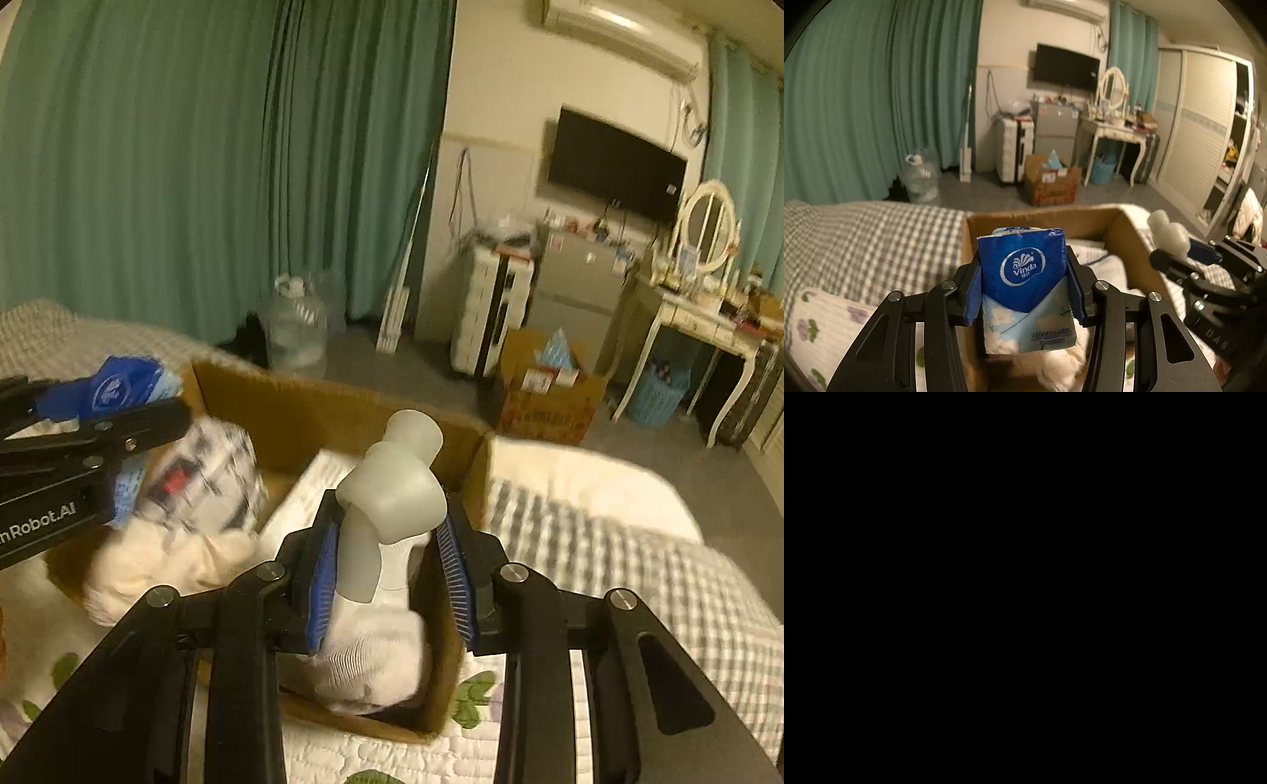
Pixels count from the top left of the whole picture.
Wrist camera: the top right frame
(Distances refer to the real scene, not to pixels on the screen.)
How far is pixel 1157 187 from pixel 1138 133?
2.803 ft

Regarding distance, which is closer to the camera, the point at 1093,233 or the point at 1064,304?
the point at 1064,304

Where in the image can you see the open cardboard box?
[1121, 224]

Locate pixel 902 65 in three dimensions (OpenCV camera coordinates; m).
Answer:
(-1.205, -1.358, 1.162)

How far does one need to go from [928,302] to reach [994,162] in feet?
6.624

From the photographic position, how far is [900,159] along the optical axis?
5.506 ft

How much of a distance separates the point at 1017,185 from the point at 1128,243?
1.626 metres

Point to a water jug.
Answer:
[919, 182]

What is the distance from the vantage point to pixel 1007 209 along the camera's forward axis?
151.6 cm

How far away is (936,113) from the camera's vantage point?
1.607 metres

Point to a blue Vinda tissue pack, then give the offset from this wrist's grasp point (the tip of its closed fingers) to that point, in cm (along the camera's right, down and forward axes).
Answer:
(1026, 289), offset (0.1, 0.9, -4.4)

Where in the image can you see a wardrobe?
[1206, 142]

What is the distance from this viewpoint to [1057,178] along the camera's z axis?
1414mm

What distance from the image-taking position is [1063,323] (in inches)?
3.11

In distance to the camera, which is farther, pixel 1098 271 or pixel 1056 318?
pixel 1098 271

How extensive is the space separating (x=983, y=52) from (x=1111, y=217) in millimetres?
1918

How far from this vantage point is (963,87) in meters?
1.558

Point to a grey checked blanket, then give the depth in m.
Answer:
[875, 235], 0.263 m

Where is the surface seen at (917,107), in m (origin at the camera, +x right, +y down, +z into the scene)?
(-1.099, -0.990, 1.508)

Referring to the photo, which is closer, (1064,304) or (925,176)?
(1064,304)

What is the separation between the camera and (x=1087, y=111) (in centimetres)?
174.1

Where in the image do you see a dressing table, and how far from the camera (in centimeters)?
(1116, 132), 162.0 centimeters

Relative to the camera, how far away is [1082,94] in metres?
1.739
